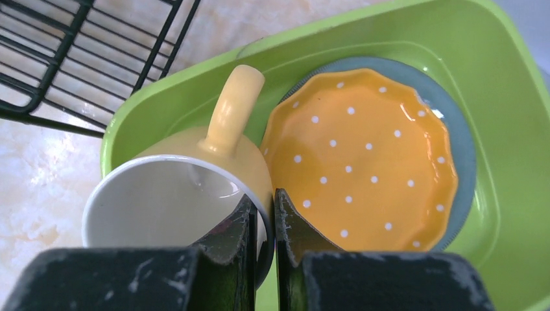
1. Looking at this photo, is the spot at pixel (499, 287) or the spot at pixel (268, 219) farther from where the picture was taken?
Farther: the spot at pixel (499, 287)
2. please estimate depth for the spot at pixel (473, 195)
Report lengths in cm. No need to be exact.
Estimated at 29 centimetres.
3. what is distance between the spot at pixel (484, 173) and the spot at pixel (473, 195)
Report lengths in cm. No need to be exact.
Just about 3 centimetres.
